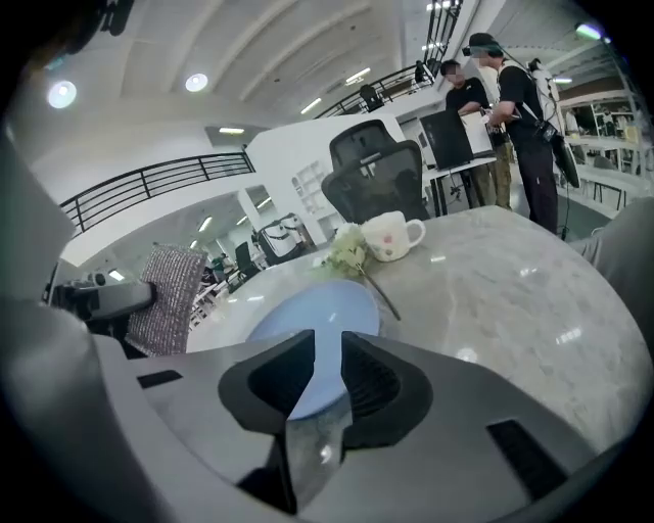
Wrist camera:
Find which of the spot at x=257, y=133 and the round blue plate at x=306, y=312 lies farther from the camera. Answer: spot at x=257, y=133
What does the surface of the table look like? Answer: It is pale and glossy with a marble-like mottled pattern.
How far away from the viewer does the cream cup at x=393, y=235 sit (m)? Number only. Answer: 0.30
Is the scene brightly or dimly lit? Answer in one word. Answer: Brightly
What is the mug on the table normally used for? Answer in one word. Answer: Drinking
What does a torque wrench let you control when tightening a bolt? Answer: How tightly it is turned
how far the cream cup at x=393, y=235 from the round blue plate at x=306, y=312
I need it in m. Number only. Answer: 0.23
